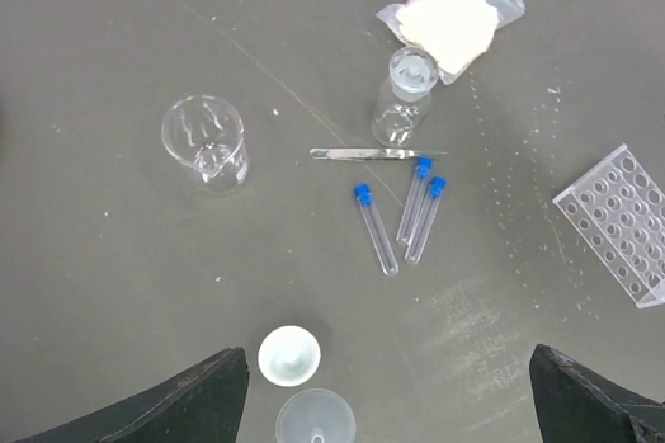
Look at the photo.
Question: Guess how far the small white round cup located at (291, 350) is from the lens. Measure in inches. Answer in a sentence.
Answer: Relative to the camera, the small white round cup located at (291, 350) sits at a depth of 15.1 in.

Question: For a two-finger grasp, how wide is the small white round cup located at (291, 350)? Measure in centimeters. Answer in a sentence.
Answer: The small white round cup located at (291, 350) has a width of 4.6 cm.

